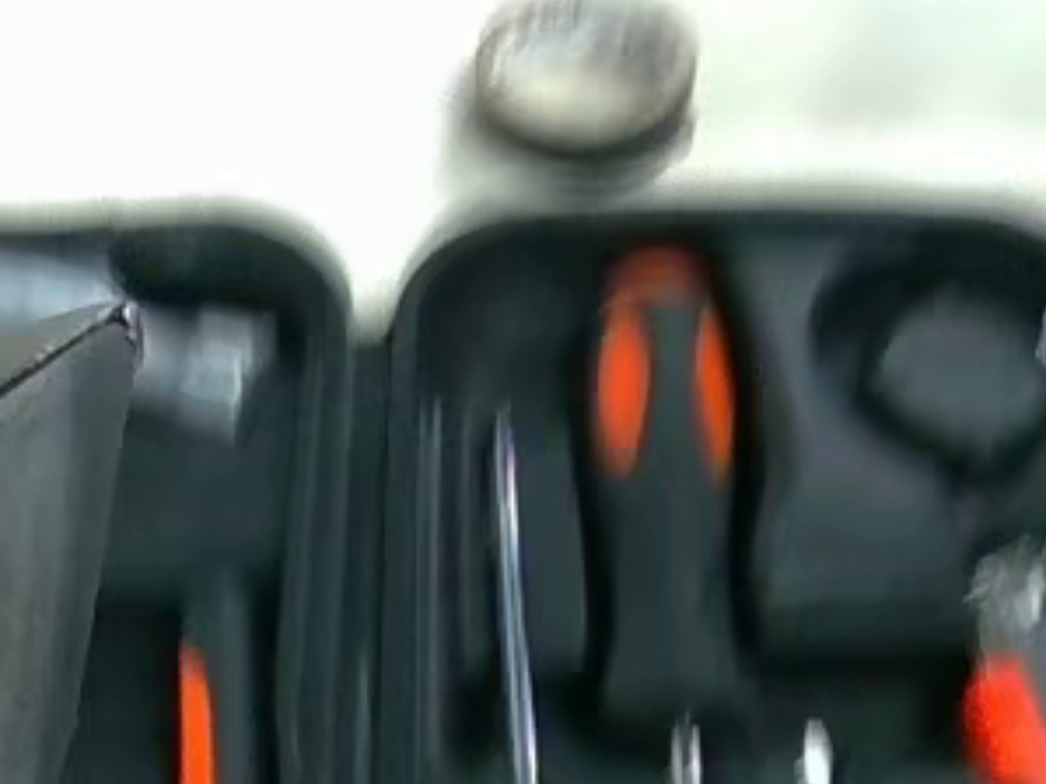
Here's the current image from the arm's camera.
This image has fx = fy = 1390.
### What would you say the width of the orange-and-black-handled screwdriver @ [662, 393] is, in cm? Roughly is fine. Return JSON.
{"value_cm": 2}

